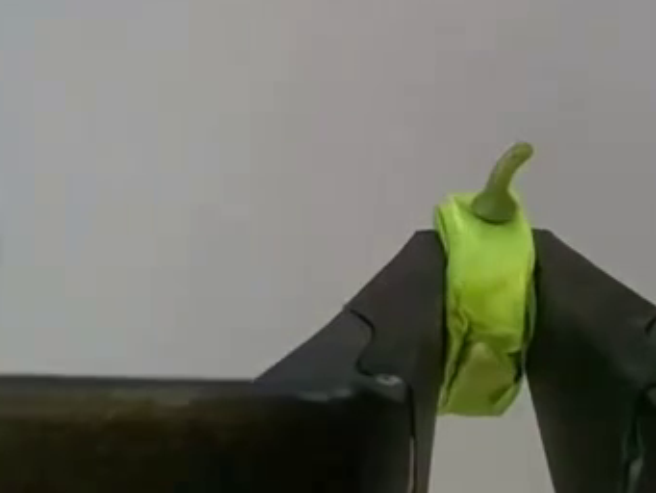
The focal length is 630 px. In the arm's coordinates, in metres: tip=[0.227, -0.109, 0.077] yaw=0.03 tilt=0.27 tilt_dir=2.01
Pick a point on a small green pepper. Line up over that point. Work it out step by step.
Small green pepper: pixel (485, 293)
Spot straight below the gripper: (467, 264)
Error right in the picture ~ 0.003 m
Error up in the picture ~ 0.002 m
Picture right, in the arm's axes = (cos(yaw), sin(yaw)) = (cos(0.03), sin(0.03)) = (1.000, 0.030)
Picture up, in the arm's axes = (-sin(yaw), cos(yaw)) = (-0.030, 1.000)
Move = error right * picture right + error up * picture up = 0.003 * (1.000, 0.030) + 0.002 * (-0.030, 1.000) = (0.003, 0.002) m
New position = tip + move = (0.227, -0.109) + (0.003, 0.002) = (0.230, -0.107) m
Distance to move = sqrt(0.003**2 + 0.002**2) = 0.004 m
Lined up to begin with (within 0.02 m)? 0.004 < 0.02, so yes
